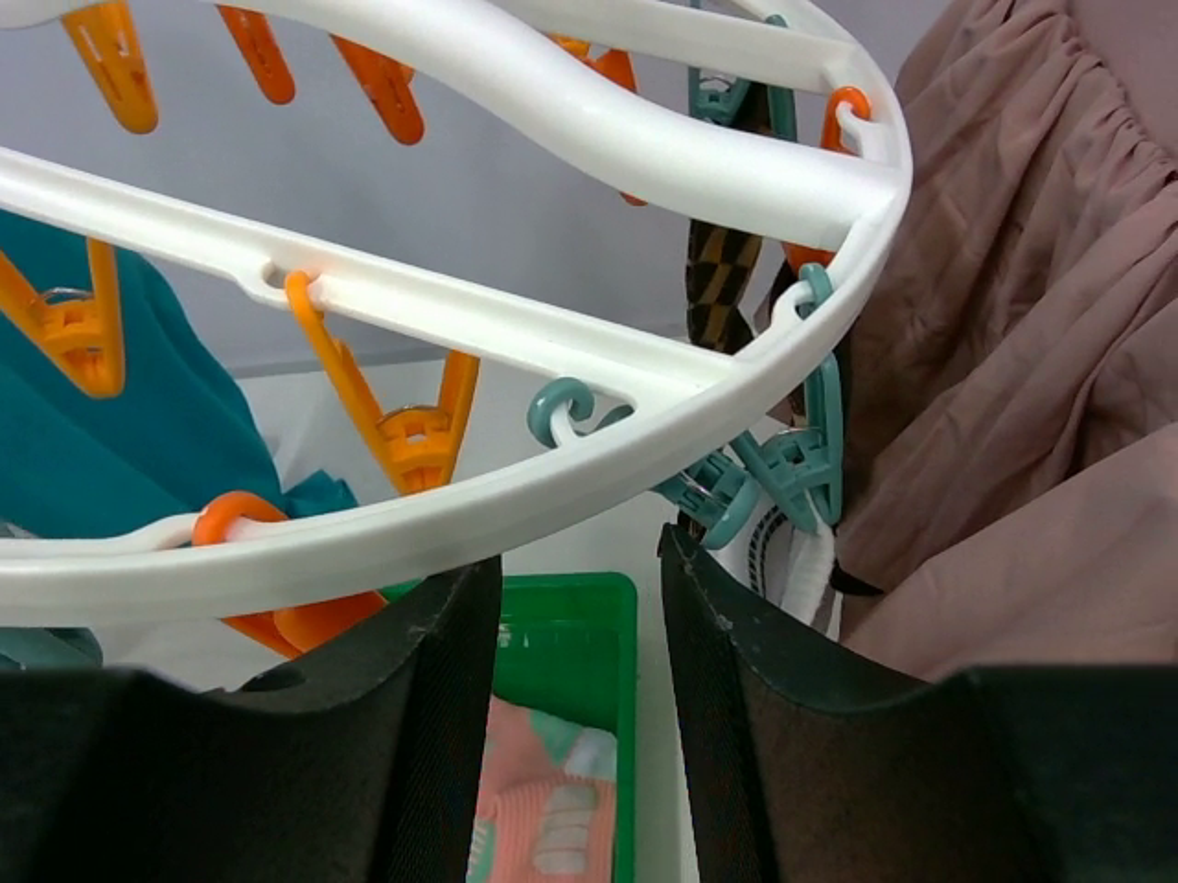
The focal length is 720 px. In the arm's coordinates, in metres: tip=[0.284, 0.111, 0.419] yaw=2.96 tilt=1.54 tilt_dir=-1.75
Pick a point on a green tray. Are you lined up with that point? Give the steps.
Green tray: pixel (565, 661)
Where the gripper would land, going straight down: (576, 543)
Gap right in the picture ≈ -0.086 m
Gap up in the picture ≈ 0.137 m, ignoring height (the point only appears below the landing spot because of the viewpoint)
Picture right, in the arm's axes = (cos(yaw), sin(yaw)) = (cos(2.96), sin(2.96)) = (-0.984, 0.181)
Picture up, in the arm's axes = (-sin(yaw), cos(yaw)) = (-0.181, -0.984)
Move = gap right × picture right + gap up × picture up = -0.086 × (-0.984, 0.181) + 0.137 × (-0.181, -0.984) = (0.060, -0.150) m
Target = tip + move = (0.284, 0.111) + (0.060, -0.150) = (0.344, -0.039) m
Distance to move = √(0.060² + (-0.150)²) = 0.162 m
Lined up (within 0.02 m)? 0.162 ≥ 0.02, so no
